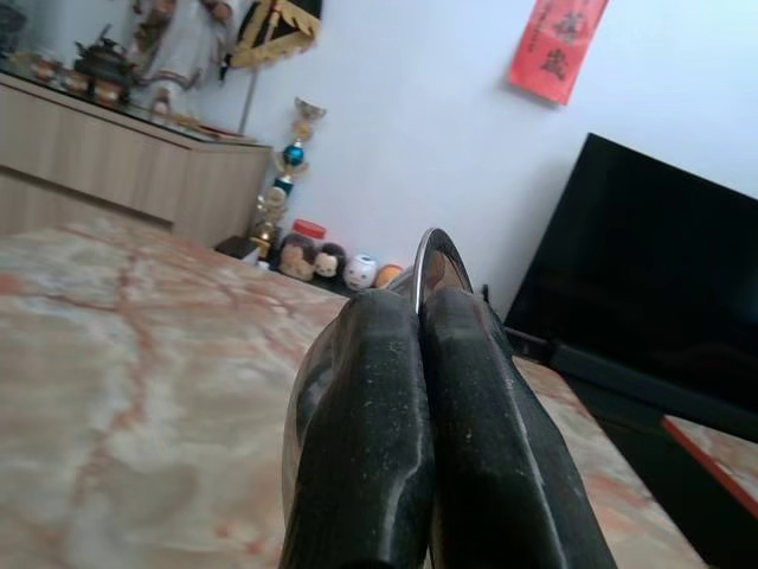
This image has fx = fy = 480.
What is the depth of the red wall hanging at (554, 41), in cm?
138.2
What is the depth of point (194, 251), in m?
0.799
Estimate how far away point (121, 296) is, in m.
0.552
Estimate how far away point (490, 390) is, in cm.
6.3
